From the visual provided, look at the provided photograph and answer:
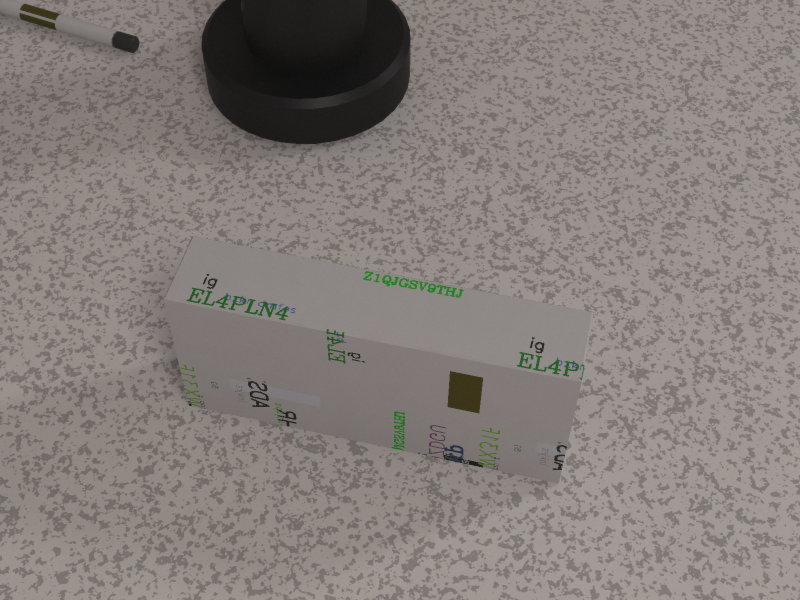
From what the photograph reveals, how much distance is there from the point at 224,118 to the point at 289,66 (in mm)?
57

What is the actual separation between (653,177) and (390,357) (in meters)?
0.244

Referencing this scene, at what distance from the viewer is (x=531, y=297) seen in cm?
62.3

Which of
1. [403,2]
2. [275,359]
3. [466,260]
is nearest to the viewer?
[275,359]

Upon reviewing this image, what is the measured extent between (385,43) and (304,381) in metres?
0.245

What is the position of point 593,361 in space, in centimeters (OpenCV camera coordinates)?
(9.7, 3.1, 59.8)

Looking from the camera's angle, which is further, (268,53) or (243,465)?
(268,53)

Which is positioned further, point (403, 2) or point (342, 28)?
point (403, 2)

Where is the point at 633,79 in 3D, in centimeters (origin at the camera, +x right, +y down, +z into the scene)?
(14.2, -13.5, 72.8)

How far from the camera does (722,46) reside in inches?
29.45

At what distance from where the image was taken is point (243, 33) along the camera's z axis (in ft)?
2.291

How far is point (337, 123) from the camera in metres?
0.678

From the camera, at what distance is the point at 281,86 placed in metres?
0.670

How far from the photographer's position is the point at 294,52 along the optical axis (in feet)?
2.186

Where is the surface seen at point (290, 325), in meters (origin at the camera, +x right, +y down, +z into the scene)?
(-0.046, 0.011, 0.506)

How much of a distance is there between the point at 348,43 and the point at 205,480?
26.6cm

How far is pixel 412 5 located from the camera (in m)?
0.771

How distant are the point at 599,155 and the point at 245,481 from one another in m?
0.284

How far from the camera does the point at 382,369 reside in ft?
1.691

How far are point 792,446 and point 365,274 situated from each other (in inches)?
8.76

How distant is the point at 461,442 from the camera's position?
54.6 cm

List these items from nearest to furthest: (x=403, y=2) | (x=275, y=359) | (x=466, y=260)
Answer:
(x=275, y=359) → (x=466, y=260) → (x=403, y=2)

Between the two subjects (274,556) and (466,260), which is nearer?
(274,556)
